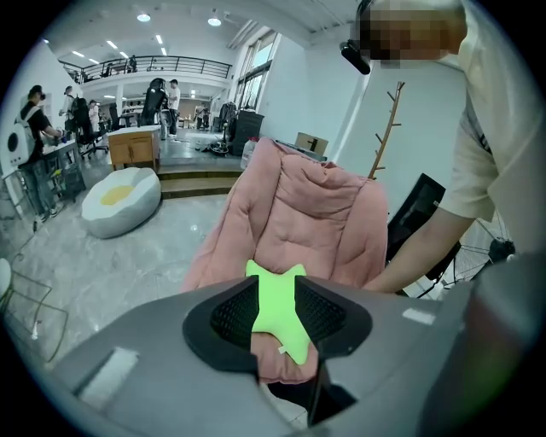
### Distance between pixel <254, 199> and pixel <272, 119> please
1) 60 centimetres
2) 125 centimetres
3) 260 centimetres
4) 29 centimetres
3) 260 centimetres

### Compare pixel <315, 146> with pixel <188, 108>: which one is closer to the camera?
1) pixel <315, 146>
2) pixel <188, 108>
1) pixel <315, 146>

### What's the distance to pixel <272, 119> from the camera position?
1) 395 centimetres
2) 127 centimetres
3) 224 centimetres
3) 224 centimetres

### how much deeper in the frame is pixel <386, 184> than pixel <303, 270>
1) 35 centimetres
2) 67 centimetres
2) 67 centimetres

